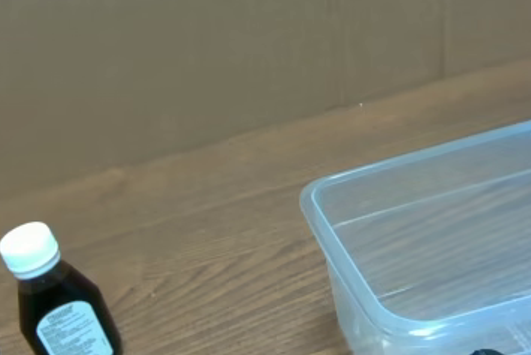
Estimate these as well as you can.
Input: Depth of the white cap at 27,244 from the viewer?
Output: roughly 0.276 meters
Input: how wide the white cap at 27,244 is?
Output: roughly 0.029 meters
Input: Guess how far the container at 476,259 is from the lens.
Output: roughly 0.340 meters
